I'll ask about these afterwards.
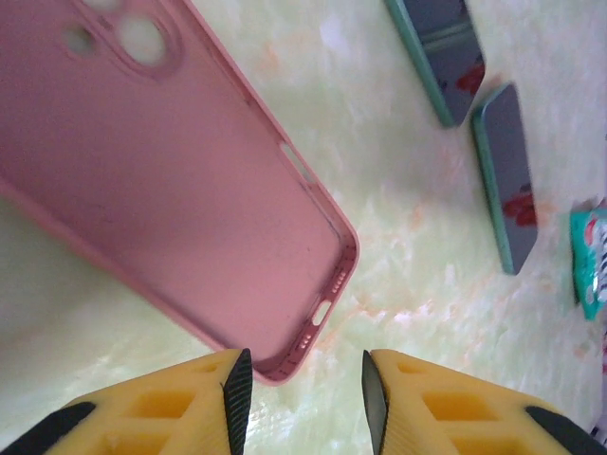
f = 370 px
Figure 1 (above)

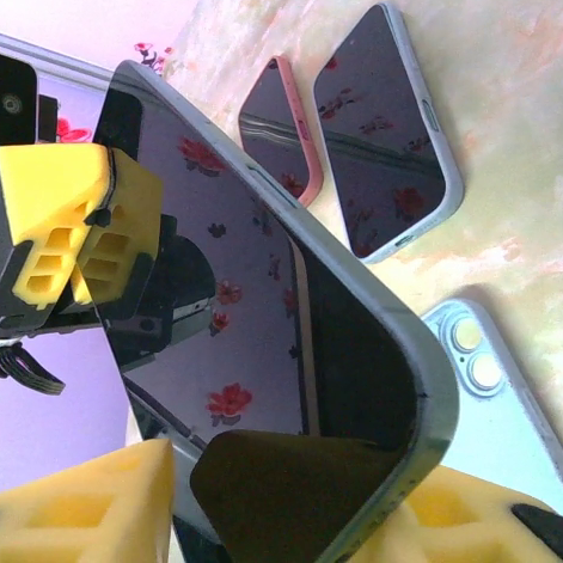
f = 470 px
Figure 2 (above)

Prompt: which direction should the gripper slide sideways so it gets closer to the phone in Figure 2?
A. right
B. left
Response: A. right

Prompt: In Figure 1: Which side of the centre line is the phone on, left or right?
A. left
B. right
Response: B. right

